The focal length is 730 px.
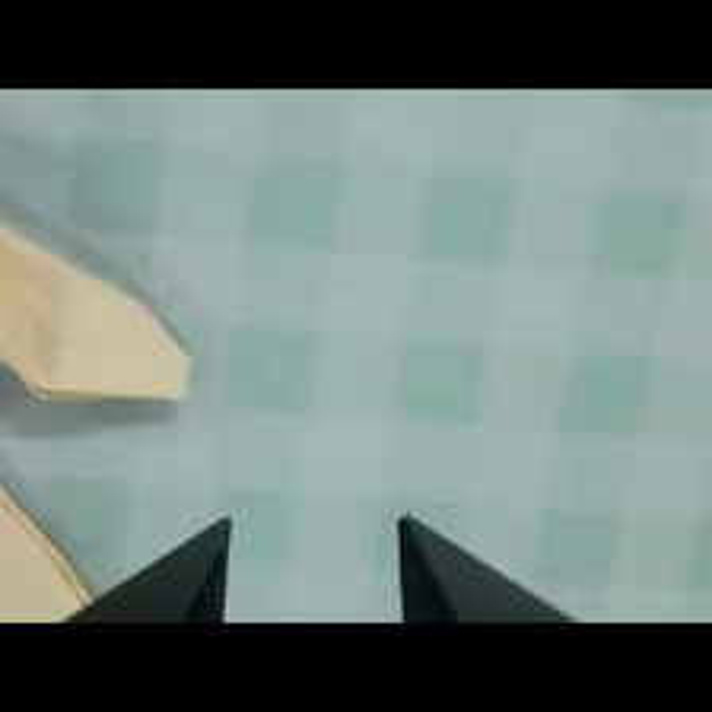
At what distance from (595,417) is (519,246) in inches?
3.63

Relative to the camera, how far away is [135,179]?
32.9 cm

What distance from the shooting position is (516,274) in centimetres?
34.5

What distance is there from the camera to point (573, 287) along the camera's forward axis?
0.347m

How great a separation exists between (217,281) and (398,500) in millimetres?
137

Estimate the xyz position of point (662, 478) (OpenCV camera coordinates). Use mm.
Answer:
(176, 41, 363)

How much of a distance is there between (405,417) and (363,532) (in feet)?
0.198

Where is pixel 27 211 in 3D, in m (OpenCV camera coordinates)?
(-0.127, -0.084, 0.329)

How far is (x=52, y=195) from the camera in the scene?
12.97 inches

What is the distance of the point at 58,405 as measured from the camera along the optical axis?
34.2 cm

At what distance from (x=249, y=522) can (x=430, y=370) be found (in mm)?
115

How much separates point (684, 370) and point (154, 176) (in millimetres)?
269

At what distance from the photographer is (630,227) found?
1.131 feet

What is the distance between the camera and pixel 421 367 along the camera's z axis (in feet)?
1.141

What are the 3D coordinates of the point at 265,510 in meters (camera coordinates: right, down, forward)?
(-0.021, 0.055, 0.355)

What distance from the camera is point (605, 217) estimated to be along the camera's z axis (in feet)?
1.127

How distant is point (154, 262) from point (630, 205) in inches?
8.83

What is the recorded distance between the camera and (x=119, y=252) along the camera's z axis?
1.093 ft
